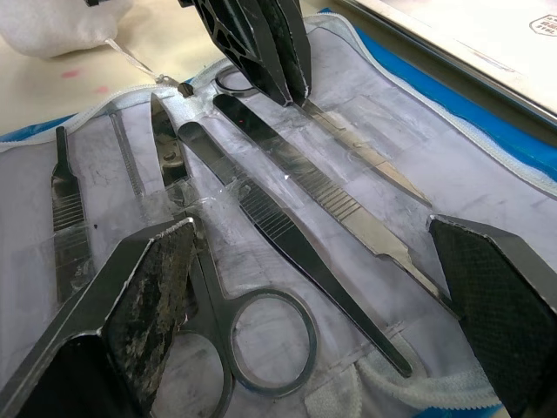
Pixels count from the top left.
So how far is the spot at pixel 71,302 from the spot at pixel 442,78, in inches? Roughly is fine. 6 inches
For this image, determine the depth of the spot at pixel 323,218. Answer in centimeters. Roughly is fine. 10 centimeters
